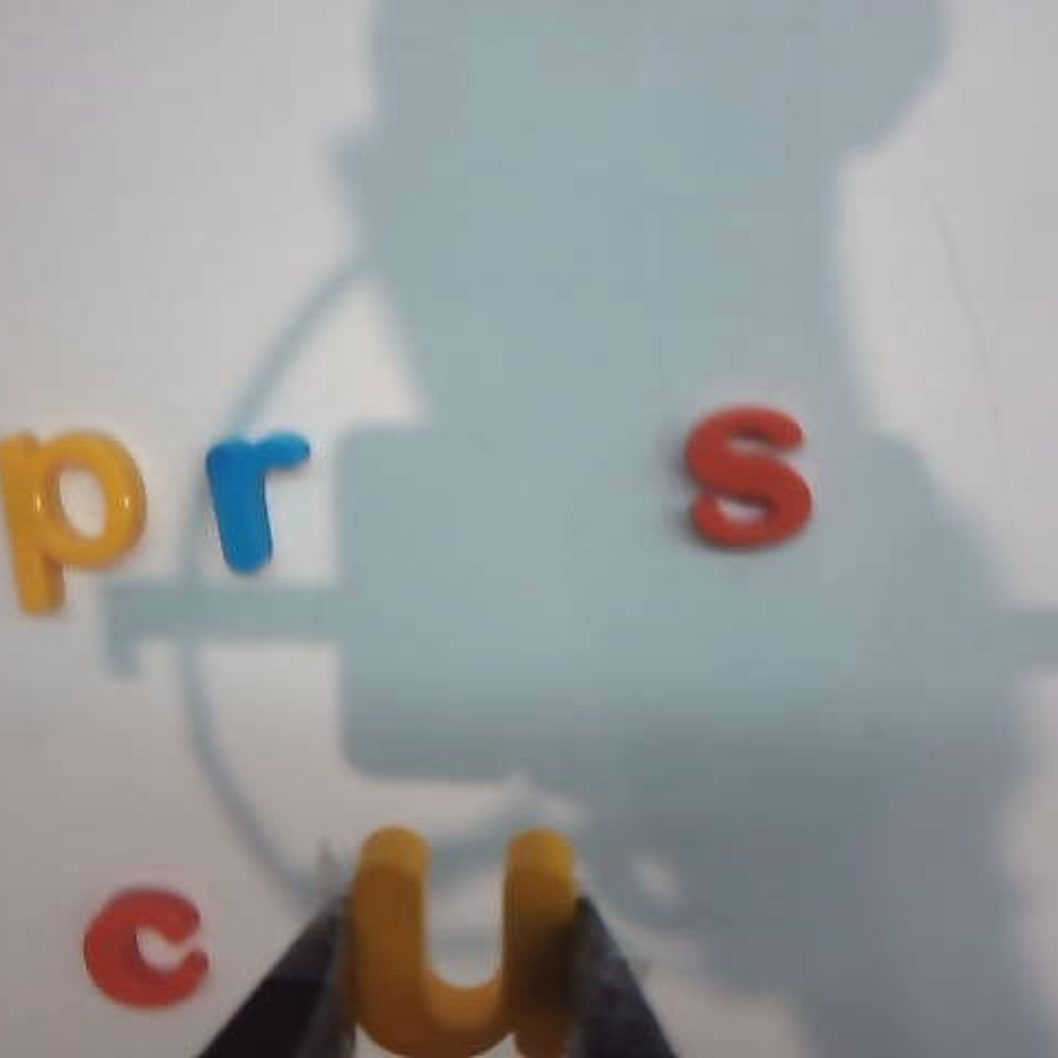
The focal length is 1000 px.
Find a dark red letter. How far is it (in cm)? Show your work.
Location: (741, 474)
Edge pixels: (737, 407), (757, 545)
Size in pixels = √((757 − 737)² + (545 − 407)²) = 139 px
Physical size ≈ 2.3 cm
Distance = focal length × physical size ÷ size in pixels = 1000 × 2.3 ÷ 139 = 16.5 cm
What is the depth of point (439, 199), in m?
0.16
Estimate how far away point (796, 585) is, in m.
0.17
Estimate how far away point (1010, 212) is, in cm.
15.5
